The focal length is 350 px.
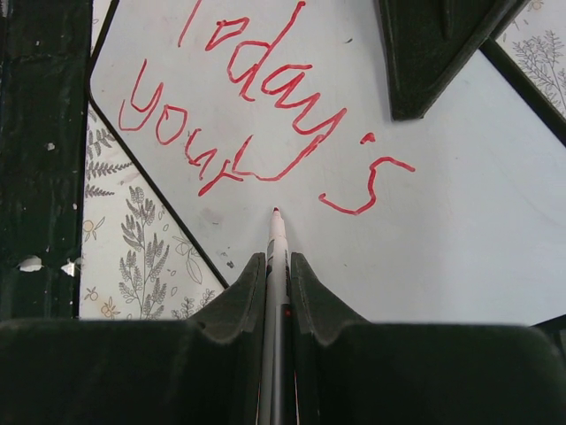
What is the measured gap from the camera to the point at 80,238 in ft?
0.855

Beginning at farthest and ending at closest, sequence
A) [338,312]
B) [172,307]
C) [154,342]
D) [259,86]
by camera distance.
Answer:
1. [172,307]
2. [259,86]
3. [338,312]
4. [154,342]

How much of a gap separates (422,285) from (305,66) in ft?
0.402

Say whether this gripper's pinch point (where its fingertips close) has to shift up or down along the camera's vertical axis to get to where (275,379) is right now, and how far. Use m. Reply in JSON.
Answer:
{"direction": "down", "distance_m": 0.024}

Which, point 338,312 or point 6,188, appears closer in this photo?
point 338,312

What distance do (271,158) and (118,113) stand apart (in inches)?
5.35

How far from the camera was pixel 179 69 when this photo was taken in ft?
0.694

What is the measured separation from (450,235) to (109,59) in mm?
248

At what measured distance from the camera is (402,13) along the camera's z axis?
13.3cm

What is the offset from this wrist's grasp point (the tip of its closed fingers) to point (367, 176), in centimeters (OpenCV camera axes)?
(4.3, -3.9, 2.4)

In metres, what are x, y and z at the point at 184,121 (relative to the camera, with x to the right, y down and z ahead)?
(-0.064, -0.061, 0.224)

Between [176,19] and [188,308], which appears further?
[188,308]

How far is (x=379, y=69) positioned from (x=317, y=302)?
11.0 centimetres

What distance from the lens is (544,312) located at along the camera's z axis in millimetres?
150

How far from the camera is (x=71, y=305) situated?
254 mm

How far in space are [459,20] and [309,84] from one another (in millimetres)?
69

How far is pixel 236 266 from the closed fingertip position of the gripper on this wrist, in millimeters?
99

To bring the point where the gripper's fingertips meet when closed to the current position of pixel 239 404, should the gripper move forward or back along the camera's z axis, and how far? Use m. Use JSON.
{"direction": "back", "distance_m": 0.085}

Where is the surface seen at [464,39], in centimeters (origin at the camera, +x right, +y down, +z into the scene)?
(6.7, -6.5, 12.6)

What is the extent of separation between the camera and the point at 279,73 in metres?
0.177

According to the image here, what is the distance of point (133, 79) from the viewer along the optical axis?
23.7 centimetres

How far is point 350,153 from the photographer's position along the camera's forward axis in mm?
173

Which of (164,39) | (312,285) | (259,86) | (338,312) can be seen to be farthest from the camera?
(164,39)

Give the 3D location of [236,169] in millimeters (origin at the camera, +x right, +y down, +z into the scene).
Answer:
(-29, -29, 215)

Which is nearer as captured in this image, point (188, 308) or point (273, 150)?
point (273, 150)

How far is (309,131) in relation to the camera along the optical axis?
0.590 feet

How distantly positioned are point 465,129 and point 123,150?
9.29 inches
